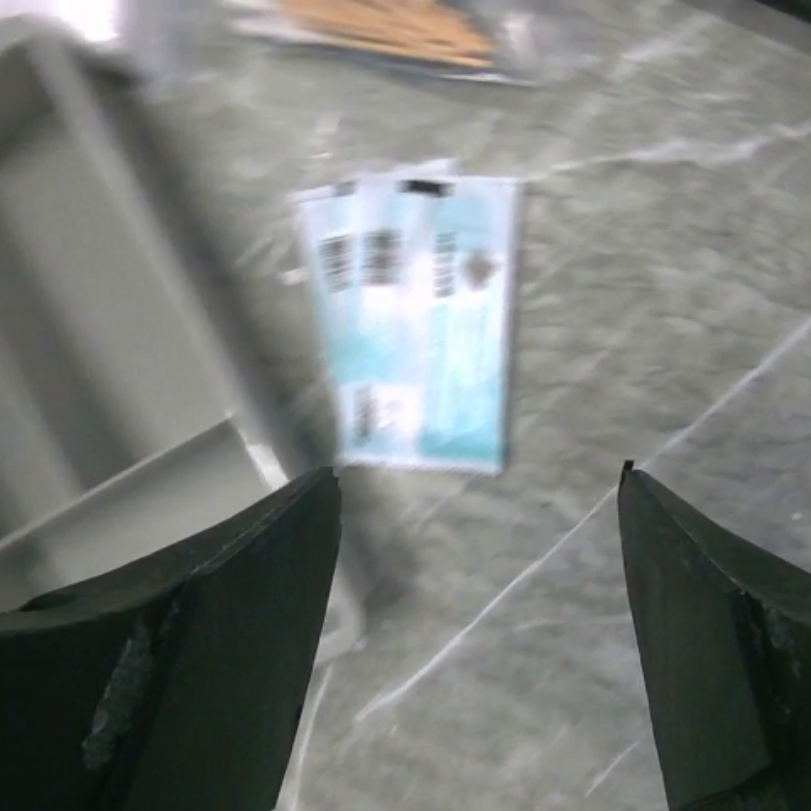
In reality, the blue packet at (428, 321) is 7.3 centimeters wide.
The estimated length of the blue packet at (428, 321) is 10.8 centimeters.
